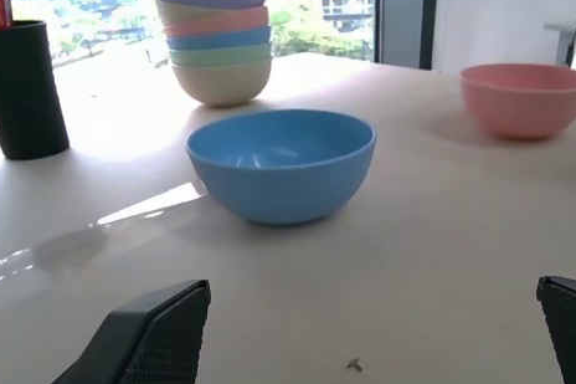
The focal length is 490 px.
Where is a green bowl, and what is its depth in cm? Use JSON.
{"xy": [229, 56], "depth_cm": 57.3}
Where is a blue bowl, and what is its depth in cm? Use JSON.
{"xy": [251, 37], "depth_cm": 57.6}
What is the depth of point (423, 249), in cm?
31.4
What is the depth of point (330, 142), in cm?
39.0
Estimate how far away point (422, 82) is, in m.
0.745
